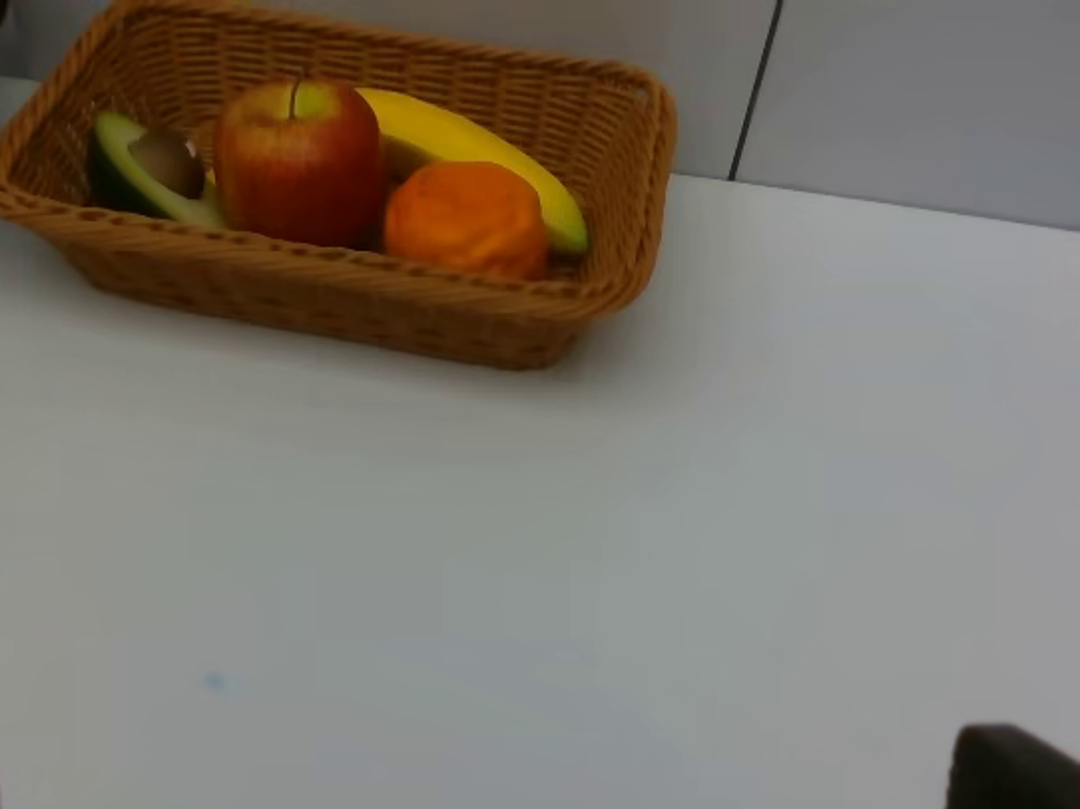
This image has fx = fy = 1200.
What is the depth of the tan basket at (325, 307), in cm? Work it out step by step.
Physical span ~ 29.5 cm
Edges: (6, 126), (659, 232)
Span in pixels = sqrt((659 - 6)**2 + (232 - 126)**2) = 662 px
Depth = focal length * physical span / span in pixels = 1200 * 29.5 / 662 = 53.5 cm
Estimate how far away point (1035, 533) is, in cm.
50.9
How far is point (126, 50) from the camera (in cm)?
61.4
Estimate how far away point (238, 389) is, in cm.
54.3
